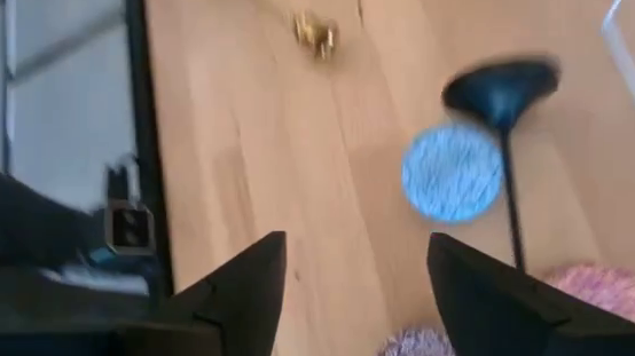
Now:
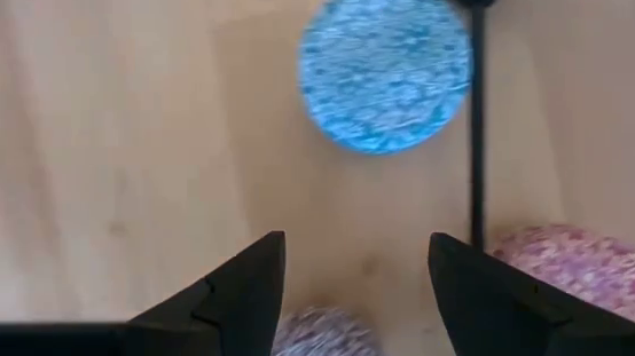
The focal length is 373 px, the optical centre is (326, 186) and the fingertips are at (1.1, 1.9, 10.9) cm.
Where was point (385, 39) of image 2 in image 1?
[449, 157]
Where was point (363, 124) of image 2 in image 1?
[440, 204]
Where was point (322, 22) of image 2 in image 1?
[412, 151]
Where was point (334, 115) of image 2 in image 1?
[423, 200]
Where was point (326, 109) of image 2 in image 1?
[418, 197]
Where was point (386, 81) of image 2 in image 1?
[451, 180]
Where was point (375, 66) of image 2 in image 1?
[444, 172]
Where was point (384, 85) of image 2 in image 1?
[450, 182]
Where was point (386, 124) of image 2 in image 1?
[453, 203]
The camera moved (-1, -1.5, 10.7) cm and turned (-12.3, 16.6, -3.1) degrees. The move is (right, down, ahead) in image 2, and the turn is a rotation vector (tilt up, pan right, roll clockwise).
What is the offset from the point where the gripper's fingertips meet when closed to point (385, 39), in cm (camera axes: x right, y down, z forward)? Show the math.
In image 1: (449, 157)
Lens distortion: small
Without the rotation = (449, 157) rotated by (12.3, -16.6, 3.1) degrees = (342, 81)
Disparity in x = 342 - 385 = -43 px
Pixels from centre = 342 - 326 = 16 px
Depth = (focal length · move right - pixels from centre · move ahead) / disparity = (373 · (-1) - 16 · 10.7) / (-43) = (-373 - 171.2) / (-43) = -544.2 / (-43) = 12.7 cm
Right of the camera = (x - centre x) · depth / focal length = (385 - 326) · 12.7 / 373 = 2.0 cm
Down from the camera = (y - centre y) · depth / focal length = (39 - 186) · 12.7 / 373 = -5.0 cm
From the fingertips = (right, down, depth) - fingertips = (2.0, -5.0, 12.7) - (1.1, 1.9, 10.9) = (0.9, -6.9, 1.8) cm
Would closing now pinch that exact spot? no
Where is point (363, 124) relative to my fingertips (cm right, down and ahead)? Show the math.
In image 1: (440, 204)
Lens distortion: small
Without the rotation = (440, 204) rotated by (12.3, -16.6, 3.1) degrees = (330, 127)
Disparity in x = 330 - 363 = -33 px
Pixels from centre = 330 - 326 = 4 px
Depth = (focal length · move right - pixels from centre · move ahead) / disparity = (373 · (-1) - 4 · 10.7) / (-33) = (-373 - 42.8) / (-33) = -415.8 / (-33) = 12.6 cm
Right of the camera = (x - centre x) · depth / focal length = (363 - 326) · 12.6 / 373 = 1.2 cm
Down from the camera = (y - centre y) · depth / focal length = (124 - 186) · 12.6 / 373 = -2.1 cm
From the fingertips = (right, down, depth) - fingertips = (1.2, -2.1, 12.6) - (1.1, 1.9, 10.9) = (0.1, -4.0, 1.7) cm
Would closing now pinch that exact spot? no
